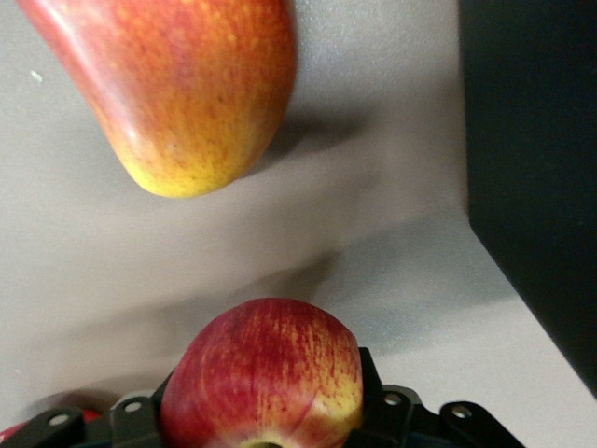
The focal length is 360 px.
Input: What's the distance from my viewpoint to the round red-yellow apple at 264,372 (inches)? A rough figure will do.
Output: roughly 4 in
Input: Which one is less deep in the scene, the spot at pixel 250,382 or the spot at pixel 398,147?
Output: the spot at pixel 250,382
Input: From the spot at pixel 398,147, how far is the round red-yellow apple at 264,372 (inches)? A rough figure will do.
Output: roughly 4 in
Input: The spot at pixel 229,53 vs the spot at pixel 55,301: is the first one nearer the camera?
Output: yes
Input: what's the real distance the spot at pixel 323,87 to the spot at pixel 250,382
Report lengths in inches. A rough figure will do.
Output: roughly 4 in
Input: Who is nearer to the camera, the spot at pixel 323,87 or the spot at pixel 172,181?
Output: the spot at pixel 172,181
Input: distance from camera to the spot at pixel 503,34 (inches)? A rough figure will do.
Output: roughly 4 in
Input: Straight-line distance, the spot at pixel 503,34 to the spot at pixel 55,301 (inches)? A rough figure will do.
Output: roughly 8 in
